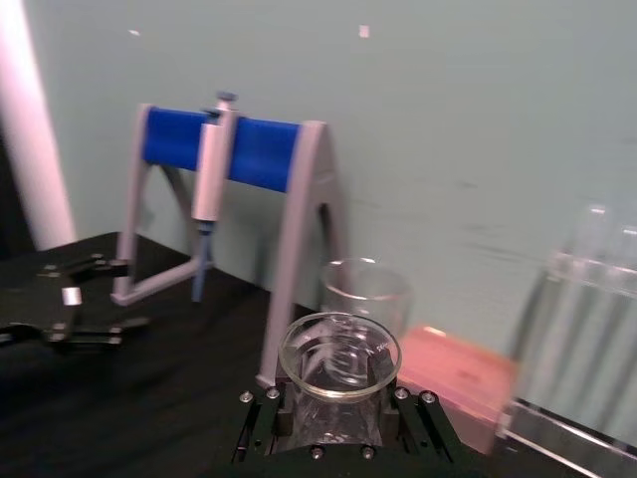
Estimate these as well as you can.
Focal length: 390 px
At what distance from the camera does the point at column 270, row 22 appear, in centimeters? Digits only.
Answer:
46.8
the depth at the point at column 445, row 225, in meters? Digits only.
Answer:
0.414
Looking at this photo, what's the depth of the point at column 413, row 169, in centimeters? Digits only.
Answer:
41.6
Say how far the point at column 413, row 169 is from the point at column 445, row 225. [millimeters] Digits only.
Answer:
68
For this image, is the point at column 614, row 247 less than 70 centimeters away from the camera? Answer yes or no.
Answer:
Yes
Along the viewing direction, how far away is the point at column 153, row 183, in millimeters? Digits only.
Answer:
724
